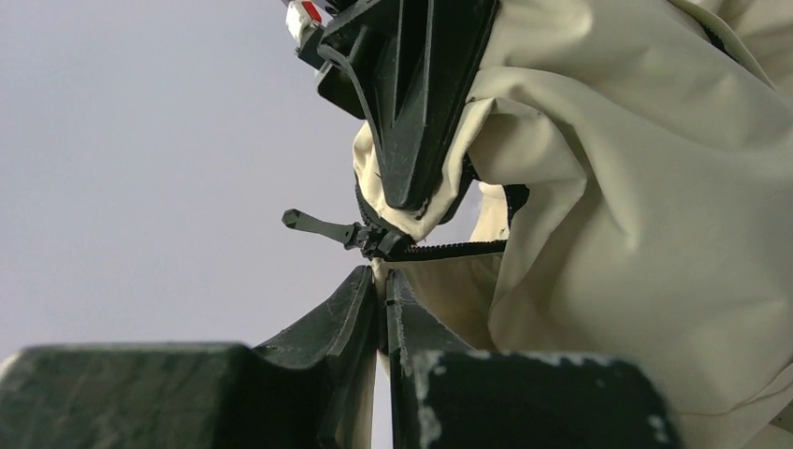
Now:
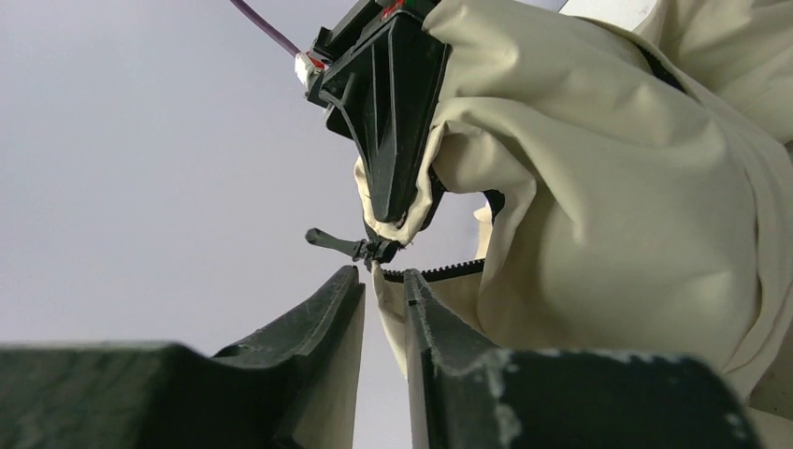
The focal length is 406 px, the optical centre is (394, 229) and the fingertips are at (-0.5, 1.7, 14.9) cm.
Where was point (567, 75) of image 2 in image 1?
[642, 53]
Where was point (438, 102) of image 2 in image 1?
[479, 69]
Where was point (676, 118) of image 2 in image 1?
[757, 117]
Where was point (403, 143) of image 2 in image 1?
[434, 114]
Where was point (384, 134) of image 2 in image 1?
[405, 101]
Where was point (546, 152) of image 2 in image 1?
[609, 147]
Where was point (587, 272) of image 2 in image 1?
[625, 288]
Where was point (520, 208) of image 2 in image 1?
[558, 209]
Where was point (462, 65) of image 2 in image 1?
[514, 26]
